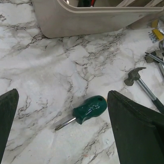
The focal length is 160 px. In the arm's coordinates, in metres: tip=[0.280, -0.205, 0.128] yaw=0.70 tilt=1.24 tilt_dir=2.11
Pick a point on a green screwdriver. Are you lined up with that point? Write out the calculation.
Green screwdriver: pixel (89, 108)
Where the gripper would land if lowered straight down: (35, 107)
Offset right in the picture: about 0.081 m
Offset up in the picture: about 0.000 m
Picture right, in the arm's axes = (cos(yaw), sin(yaw)) = (cos(0.70), sin(0.70)) = (0.765, 0.644)
Picture up, in the arm's axes = (-sin(yaw), cos(yaw)) = (-0.644, 0.765)
Move = offset right * picture right + offset up * picture up = 0.081 * (0.765, 0.644) + 0.000 * (-0.644, 0.765) = (0.062, 0.052) m
Goal = tip + move = (0.280, -0.205) + (0.062, 0.052) = (0.342, -0.153) m
Distance to move = sqrt(0.062^2 + 0.052^2) = 0.081 m
Lined up (within 0.02 m)? 0.081 >= 0.02, so no
